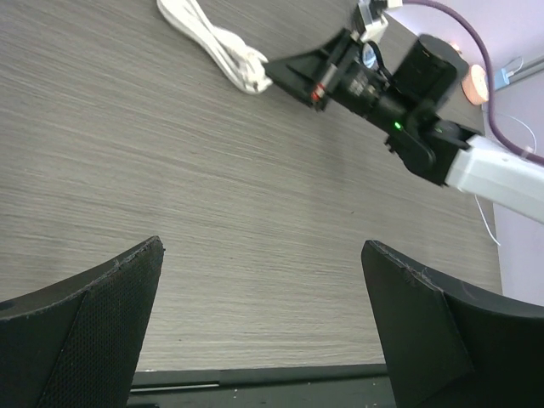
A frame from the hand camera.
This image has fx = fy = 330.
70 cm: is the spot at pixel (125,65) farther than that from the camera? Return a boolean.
False

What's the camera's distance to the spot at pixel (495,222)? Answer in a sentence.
The estimated depth of the spot at pixel (495,222) from the camera is 79.7 cm.

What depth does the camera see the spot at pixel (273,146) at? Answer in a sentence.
The z-distance from the camera to the spot at pixel (273,146) is 47.8 cm.

